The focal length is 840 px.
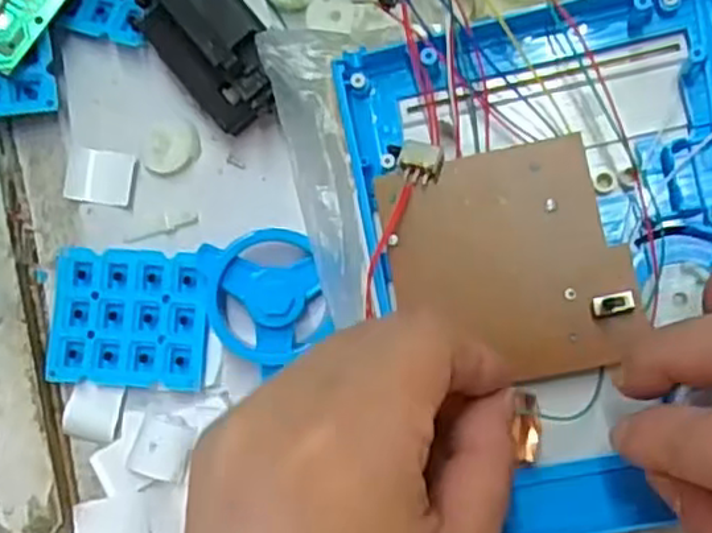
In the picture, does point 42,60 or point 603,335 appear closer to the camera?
point 603,335

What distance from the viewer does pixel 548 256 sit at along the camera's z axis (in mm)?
262

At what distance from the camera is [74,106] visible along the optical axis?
0.34 metres

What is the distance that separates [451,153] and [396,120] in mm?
23

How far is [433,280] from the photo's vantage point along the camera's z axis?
0.27 metres

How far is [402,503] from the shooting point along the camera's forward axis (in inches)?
7.31

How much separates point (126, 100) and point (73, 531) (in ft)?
0.54

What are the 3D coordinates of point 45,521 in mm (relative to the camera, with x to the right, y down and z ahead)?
(-113, 93, 313)

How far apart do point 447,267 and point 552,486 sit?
7.7 centimetres

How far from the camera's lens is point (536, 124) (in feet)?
0.88

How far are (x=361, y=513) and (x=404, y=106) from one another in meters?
0.15

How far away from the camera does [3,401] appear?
320 millimetres

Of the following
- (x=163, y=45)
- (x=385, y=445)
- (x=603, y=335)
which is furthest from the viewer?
(x=163, y=45)

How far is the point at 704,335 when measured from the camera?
0.684ft

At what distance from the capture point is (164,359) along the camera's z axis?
314mm

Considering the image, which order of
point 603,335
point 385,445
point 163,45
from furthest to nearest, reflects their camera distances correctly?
1. point 163,45
2. point 603,335
3. point 385,445

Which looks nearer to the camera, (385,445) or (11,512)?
(385,445)

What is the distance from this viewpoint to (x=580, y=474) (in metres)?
0.26

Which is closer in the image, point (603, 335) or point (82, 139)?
point (603, 335)

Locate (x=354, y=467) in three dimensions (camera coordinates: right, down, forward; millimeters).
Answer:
(0, 43, 182)

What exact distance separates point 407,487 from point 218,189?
0.17 meters

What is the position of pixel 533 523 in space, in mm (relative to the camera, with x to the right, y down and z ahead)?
(55, 80, 261)
